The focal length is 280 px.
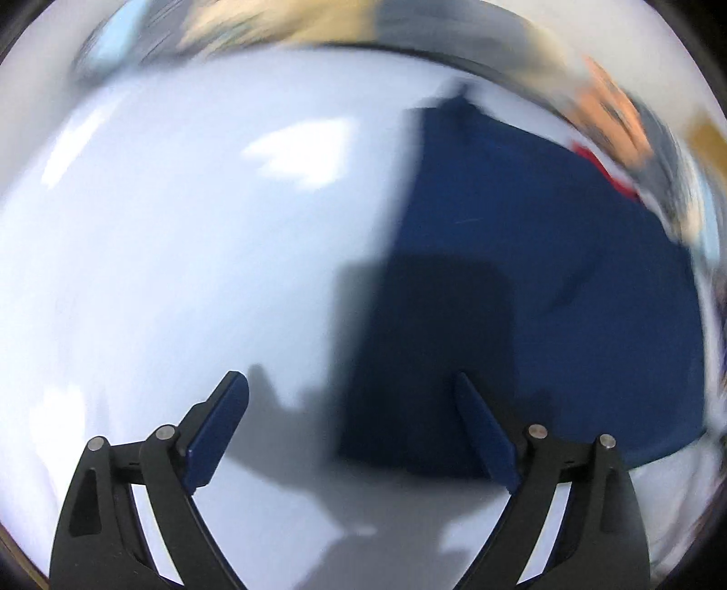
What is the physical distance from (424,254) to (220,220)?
4.96 inches

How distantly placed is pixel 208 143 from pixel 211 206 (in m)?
0.079

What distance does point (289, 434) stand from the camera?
0.117m

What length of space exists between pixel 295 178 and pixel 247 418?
14.9 cm

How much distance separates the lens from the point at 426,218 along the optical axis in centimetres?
15.6

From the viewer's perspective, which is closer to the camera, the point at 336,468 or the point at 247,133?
the point at 336,468

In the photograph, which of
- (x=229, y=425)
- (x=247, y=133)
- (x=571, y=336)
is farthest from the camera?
(x=247, y=133)

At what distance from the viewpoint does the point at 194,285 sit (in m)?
0.142

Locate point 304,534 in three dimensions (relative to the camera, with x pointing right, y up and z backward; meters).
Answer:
(-0.022, -0.115, -0.097)

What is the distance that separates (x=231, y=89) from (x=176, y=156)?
120mm

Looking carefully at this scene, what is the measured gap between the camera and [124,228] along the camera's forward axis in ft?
0.507

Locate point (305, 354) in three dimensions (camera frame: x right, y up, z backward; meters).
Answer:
(-0.021, -0.028, -0.132)

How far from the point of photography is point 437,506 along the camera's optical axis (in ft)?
0.345

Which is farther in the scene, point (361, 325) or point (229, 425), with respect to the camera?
point (361, 325)

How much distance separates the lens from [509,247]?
0.489ft

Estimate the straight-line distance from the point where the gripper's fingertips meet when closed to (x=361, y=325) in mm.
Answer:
23

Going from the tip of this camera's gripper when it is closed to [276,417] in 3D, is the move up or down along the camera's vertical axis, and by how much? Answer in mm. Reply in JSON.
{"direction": "down", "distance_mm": 22}

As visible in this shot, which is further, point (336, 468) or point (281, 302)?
point (281, 302)

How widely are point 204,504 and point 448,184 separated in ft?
0.775

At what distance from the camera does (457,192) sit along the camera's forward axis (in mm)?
161

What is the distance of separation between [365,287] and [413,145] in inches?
5.27

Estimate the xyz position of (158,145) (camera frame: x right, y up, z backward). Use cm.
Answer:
(-18.1, 14.4, -19.0)

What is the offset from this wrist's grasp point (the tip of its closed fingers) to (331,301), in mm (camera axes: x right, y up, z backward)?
(-9, 32, -12)

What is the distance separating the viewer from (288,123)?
0.653 feet

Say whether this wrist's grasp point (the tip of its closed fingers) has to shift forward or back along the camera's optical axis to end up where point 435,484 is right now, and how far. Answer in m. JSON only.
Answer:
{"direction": "back", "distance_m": 0.021}

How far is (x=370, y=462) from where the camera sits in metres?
0.114

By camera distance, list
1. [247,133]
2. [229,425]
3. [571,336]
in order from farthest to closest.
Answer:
[247,133], [571,336], [229,425]
